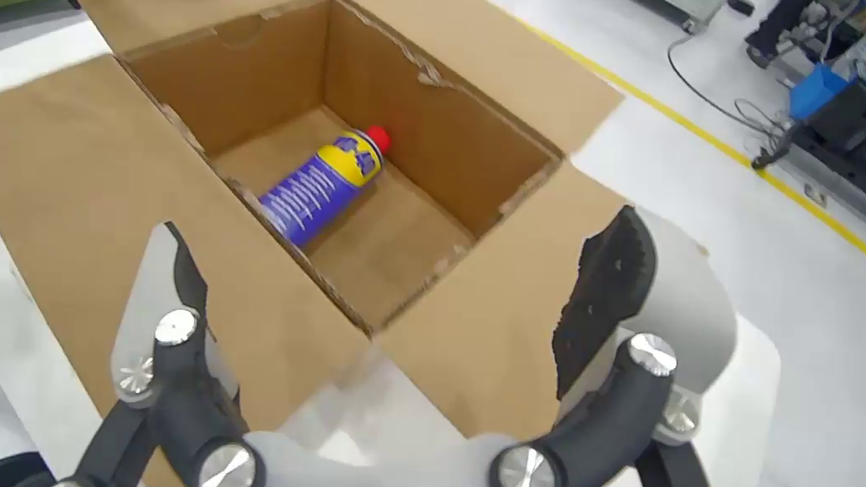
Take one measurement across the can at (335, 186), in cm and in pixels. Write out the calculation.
Real size ≈ 6.3 cm
Edge pixels: (311, 155), (350, 204)
Apparent size = √((350 - 311)² + (204 - 155)²) = 63 px
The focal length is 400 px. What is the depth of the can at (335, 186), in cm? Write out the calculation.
Distance = focal length · real size / apparent size = 400 · 6.3 / 63 = 40.0 cm
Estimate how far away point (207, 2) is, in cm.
35.2
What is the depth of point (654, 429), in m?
0.067
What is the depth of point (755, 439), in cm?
39.2
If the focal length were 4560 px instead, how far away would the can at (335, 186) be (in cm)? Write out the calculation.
Distance = focal length · real size / apparent size = 4560 · 6.3 / 63 = 456.0 cm
